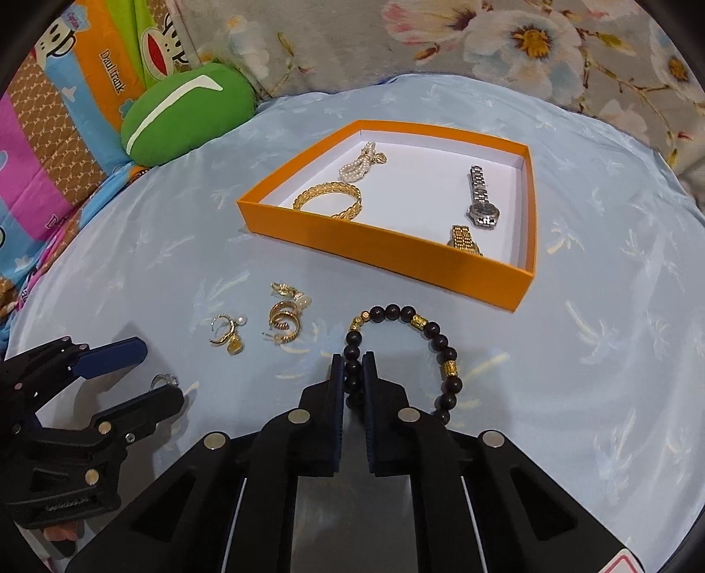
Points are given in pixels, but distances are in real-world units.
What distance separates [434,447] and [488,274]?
3.78 inches

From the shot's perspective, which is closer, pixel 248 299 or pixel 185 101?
pixel 248 299

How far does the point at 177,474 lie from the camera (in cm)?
4.8

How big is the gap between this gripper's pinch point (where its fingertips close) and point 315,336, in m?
0.030

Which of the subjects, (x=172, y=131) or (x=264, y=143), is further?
(x=172, y=131)

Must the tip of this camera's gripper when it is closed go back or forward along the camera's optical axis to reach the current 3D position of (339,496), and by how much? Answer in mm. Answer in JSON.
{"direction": "back", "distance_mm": 38}

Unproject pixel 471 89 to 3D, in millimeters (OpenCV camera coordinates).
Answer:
(194, -341, 323)

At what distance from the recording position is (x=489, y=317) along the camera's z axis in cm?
13.7

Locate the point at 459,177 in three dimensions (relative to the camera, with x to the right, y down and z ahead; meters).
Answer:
(0.101, -0.115, 0.232)

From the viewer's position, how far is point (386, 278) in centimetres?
16.3

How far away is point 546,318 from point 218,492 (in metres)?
0.171

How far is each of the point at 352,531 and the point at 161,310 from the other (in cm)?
19.2

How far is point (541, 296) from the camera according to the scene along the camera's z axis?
0.140 meters

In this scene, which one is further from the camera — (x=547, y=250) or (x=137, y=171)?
(x=137, y=171)

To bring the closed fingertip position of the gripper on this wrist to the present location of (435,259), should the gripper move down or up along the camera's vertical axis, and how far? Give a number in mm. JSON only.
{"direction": "up", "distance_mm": 56}

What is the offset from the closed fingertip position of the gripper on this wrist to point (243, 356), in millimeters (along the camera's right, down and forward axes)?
(-63, -3, 11)

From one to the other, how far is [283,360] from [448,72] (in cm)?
53.6

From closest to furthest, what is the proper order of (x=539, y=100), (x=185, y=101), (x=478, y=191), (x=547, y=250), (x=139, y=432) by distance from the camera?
(x=139, y=432)
(x=547, y=250)
(x=478, y=191)
(x=539, y=100)
(x=185, y=101)

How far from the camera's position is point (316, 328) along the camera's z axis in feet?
0.482

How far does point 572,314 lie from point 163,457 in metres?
0.252

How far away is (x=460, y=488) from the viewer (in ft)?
0.158

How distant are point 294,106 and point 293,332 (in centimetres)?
49.1

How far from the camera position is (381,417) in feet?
0.261

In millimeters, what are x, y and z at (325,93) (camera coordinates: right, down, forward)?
(-63, -443, 473)

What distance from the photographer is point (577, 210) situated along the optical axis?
0.617 ft

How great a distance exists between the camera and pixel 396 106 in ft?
1.179

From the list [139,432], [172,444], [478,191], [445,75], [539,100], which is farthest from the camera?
[445,75]
